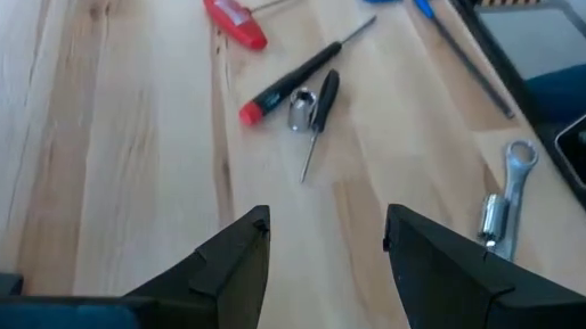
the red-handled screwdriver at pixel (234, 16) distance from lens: 29 cm
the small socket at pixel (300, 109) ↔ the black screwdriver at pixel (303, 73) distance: 4 cm
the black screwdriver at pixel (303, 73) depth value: 27 cm
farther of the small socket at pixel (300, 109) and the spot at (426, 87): the spot at (426, 87)
